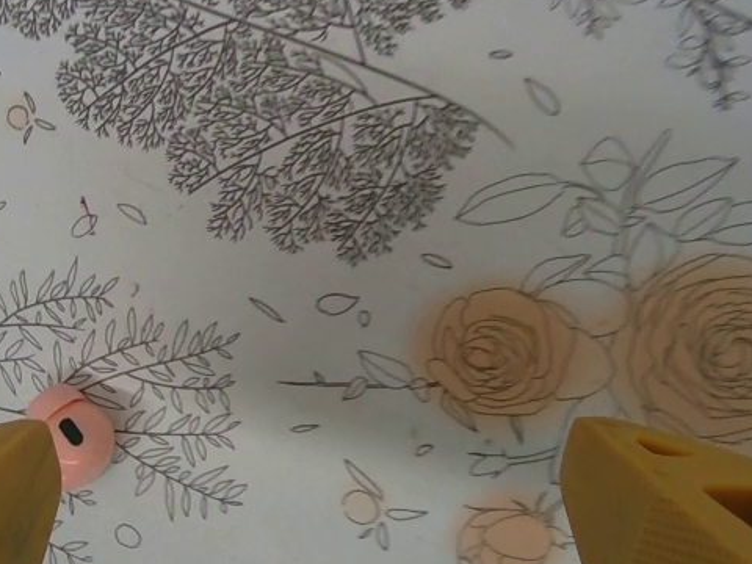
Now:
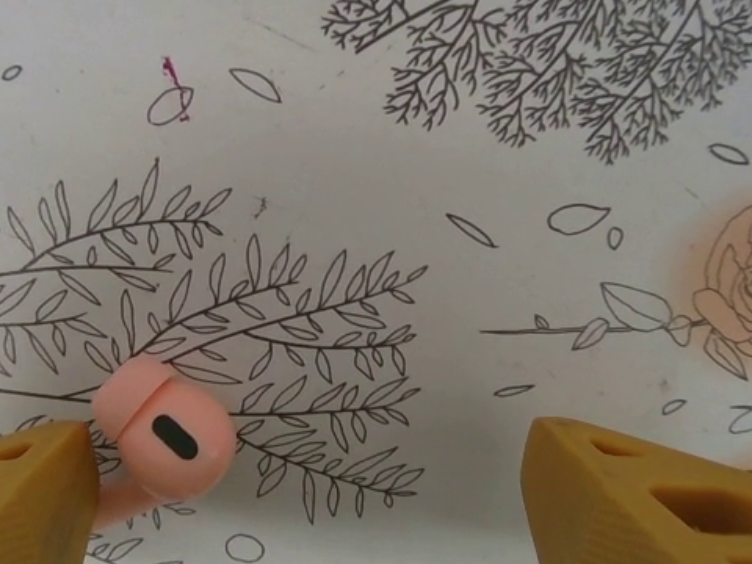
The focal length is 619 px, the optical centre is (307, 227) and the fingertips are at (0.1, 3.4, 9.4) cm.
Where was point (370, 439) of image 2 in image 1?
[209, 458]
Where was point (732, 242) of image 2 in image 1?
[449, 324]
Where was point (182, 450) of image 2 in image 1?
[74, 440]
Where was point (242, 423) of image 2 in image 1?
[125, 438]
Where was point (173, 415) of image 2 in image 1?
[73, 419]
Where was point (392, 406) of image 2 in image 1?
[222, 434]
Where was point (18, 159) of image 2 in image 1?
[0, 256]
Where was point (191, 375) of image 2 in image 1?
[94, 401]
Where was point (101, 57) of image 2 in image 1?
[47, 196]
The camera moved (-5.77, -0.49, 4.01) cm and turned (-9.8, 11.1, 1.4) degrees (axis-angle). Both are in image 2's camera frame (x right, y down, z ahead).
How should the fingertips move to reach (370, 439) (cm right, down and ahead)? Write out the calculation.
Same point in image 1: (209, 458)
Lens distortion: small
With the camera's turn undone = (209, 458) rotated by (9.8, -11.1, -1.4) degrees = (93, 355)
Parallax in x = 93 - 370 = -277 px
Pixels from centre = 93 - 307 = -214 px
Depth = (focal length · move right - pixels from centre · move ahead) / parallax = (619 · (-5.77) - (-214) · 4.01) / (-277) = (-3571.63 - (-858.14)) / (-277) = -2713.49 / (-277) = 9.8 cm
Right of the camera = (x - centre x) · depth / focal length = (370 - 307) · 9.8 / 619 = 1.0 cm
Down from the camera = (y - centre y) · depth / focal length = (439 - 227) · 9.8 / 619 = 3.4 cm
Offset = (right, down, depth) - fingertips = (1.0, 3.4, 9.8) - (0.1, 3.4, 9.4) = (0.9, 0.0, 0.4) cm
Between the fingers? yes
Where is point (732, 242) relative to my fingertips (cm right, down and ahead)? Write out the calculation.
Same point in image 1: (449, 324)
Lens distortion: small
With the camera's turn undone = (449, 324) rotated by (9.8, -11.1, -1.4) degrees = (326, 214)
Parallax in x = 326 - 732 = -406 px
Pixels from centre = 326 - 307 = 19 px
Depth = (focal length · move right - pixels from centre · move ahead) / parallax = (619 · (-5.77) - 19 · 4.01) / (-406) = (-3571.63 - 76.19) / (-406) = -3647.82 / (-406) = 9.0 cm
Right of the camera = (x - centre x) · depth / focal length = (732 - 307) · 9.0 / 619 = 6.2 cm
Down from the camera = (y - centre y) · depth / focal length = (242 - 227) · 9.0 / 619 = 0.2 cm
Offset = (right, down, depth) - fingertips = (6.2, 0.2, 9.0) - (0.1, 3.4, 9.4) = (6.1, -3.2, -0.4) cm
Between the fingers? no
